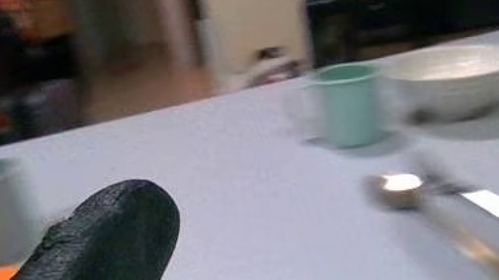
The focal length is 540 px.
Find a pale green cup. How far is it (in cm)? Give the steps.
Pixel: (346, 94)
Endpoints: (318, 108), (380, 102)
Span in the image = √((380 − 318)² + (108 − 102)²) = 62 px
Physical span ≈ 7.1 cm
Depth = focal length × physical span ÷ span in the image = 540 × 7.1 ÷ 62 = 61.8 cm
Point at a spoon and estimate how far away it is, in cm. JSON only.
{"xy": [403, 190], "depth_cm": 48.7}
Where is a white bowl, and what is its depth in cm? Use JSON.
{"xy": [444, 83], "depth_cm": 58.7}
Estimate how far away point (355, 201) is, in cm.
50.3
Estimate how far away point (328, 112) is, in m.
0.62
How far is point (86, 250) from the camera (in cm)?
7.0
